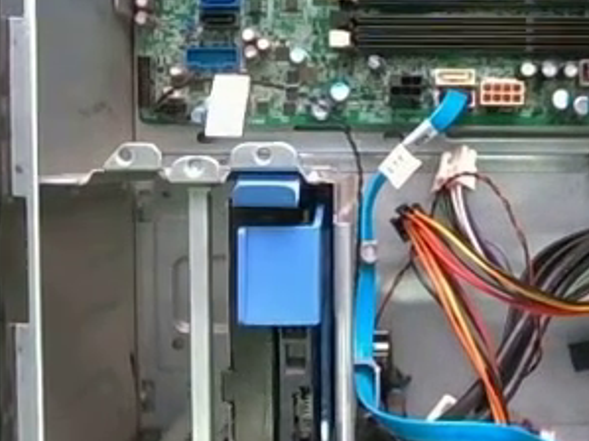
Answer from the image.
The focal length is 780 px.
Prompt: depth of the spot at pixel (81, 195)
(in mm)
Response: It's roughly 304 millimetres from the lens.

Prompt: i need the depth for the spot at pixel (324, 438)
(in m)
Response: I'd estimate 0.221 metres.

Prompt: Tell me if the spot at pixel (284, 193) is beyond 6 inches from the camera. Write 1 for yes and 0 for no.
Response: 1

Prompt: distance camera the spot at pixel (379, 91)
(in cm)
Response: The depth is 34.2 centimetres.

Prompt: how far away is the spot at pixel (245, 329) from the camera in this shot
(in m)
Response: About 0.215 metres.

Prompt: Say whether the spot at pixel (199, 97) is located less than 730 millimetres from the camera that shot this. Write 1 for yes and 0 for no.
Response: 1

